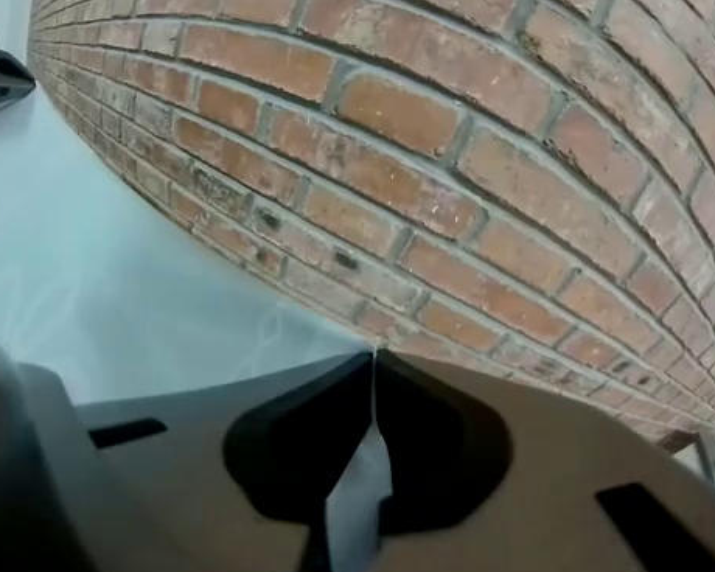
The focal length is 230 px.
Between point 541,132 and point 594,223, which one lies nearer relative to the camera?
point 541,132

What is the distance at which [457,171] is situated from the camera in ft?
0.59

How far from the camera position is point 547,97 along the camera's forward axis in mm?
115

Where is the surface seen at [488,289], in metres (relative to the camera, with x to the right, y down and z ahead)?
(0.146, 0.008, 0.242)

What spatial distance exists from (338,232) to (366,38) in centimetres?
19.5

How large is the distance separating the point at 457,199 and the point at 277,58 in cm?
22.6

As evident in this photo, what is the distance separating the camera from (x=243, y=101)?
196 millimetres

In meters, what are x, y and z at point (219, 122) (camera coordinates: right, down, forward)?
(-0.170, -0.188, 0.219)

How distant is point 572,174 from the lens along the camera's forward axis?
143 mm

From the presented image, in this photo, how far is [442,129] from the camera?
16.2cm

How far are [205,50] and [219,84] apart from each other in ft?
0.17

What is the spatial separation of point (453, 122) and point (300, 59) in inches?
6.08

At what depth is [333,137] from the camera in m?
0.20

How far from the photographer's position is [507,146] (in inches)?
5.97

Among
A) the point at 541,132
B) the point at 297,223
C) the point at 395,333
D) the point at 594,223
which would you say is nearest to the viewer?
the point at 541,132

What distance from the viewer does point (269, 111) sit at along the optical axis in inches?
7.71

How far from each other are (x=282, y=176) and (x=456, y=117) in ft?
0.62

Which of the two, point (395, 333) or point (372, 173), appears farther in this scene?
point (395, 333)

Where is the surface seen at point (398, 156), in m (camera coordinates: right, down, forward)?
(0.036, -0.116, 0.188)

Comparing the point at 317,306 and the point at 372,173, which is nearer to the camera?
the point at 372,173

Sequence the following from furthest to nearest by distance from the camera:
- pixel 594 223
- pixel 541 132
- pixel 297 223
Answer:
pixel 297 223, pixel 594 223, pixel 541 132

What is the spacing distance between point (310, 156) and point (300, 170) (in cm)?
2.0

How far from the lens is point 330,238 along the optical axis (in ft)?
0.88
